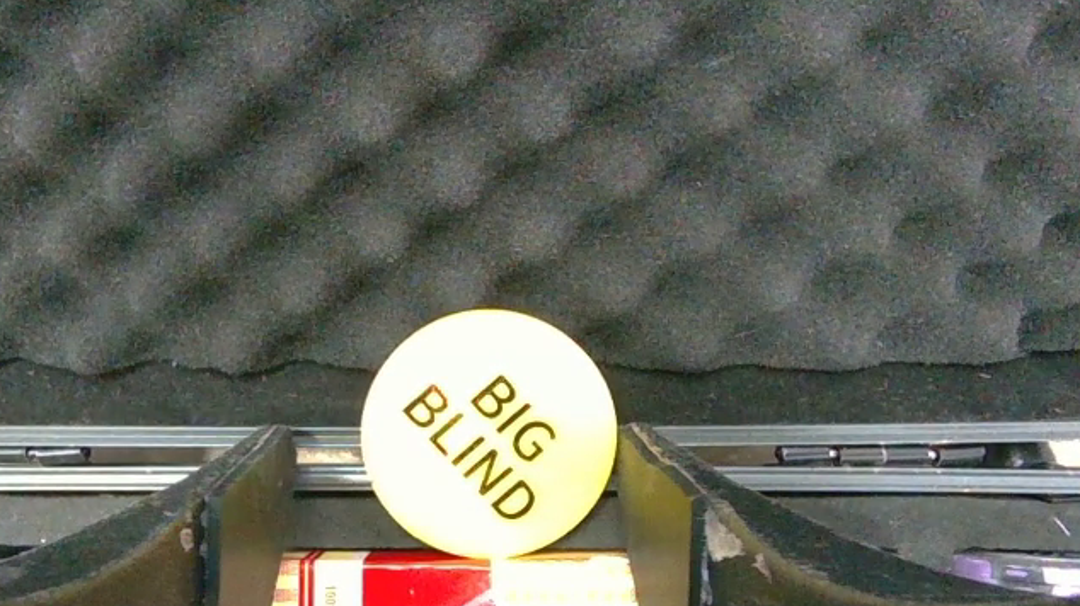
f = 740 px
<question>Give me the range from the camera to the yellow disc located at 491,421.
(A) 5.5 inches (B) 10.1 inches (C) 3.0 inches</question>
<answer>A</answer>
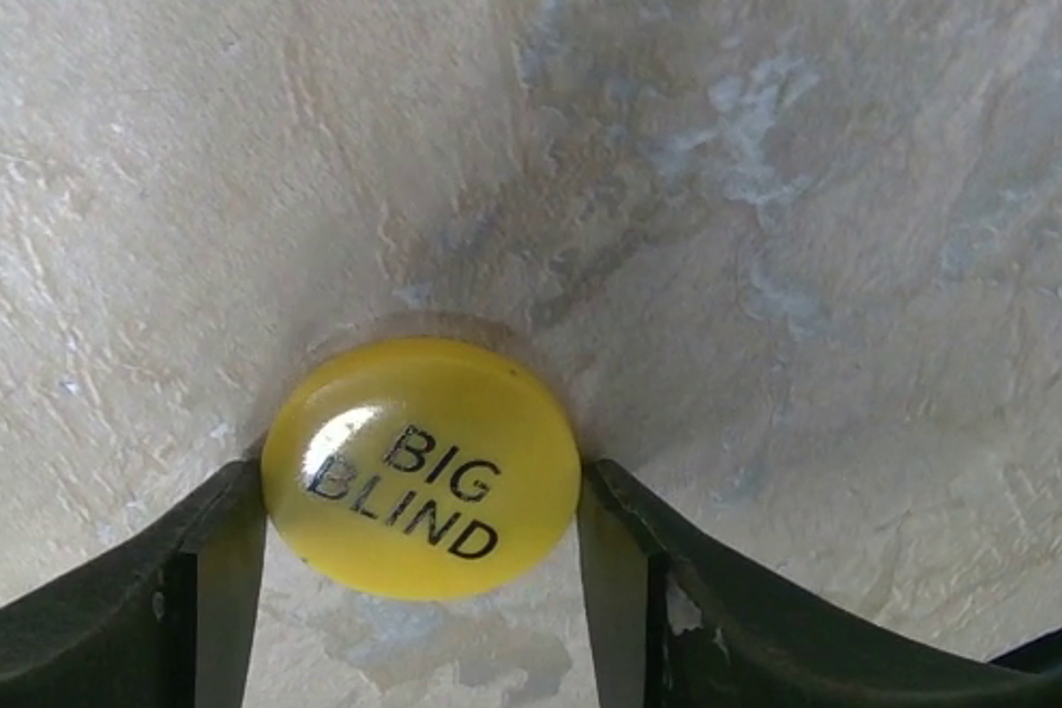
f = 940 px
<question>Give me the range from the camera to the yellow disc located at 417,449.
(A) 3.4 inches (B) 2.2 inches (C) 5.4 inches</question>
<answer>C</answer>
